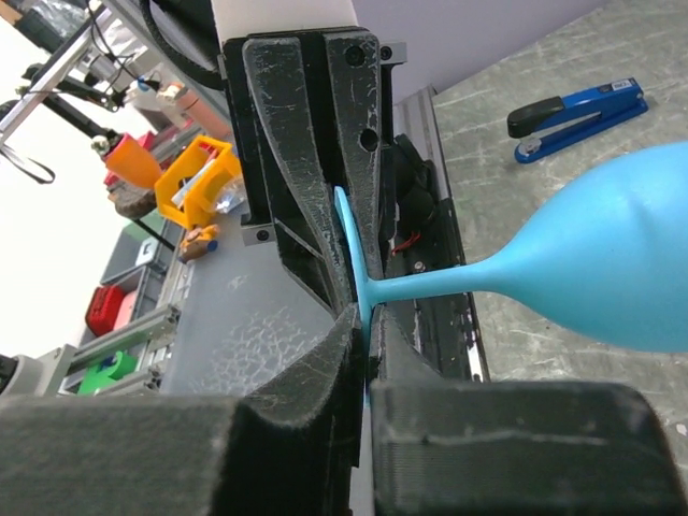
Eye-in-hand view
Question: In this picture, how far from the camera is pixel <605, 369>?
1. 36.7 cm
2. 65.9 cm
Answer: 1

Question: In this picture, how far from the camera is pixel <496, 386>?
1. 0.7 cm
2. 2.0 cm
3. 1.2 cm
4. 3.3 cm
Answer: 4

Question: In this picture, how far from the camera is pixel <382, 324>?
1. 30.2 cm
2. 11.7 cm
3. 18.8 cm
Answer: 2

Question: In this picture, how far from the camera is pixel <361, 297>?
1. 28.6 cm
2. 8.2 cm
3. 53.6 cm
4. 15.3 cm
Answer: 4

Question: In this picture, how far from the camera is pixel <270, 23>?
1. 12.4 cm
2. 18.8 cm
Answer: 2

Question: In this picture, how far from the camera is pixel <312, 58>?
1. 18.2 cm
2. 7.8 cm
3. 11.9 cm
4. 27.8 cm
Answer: 1

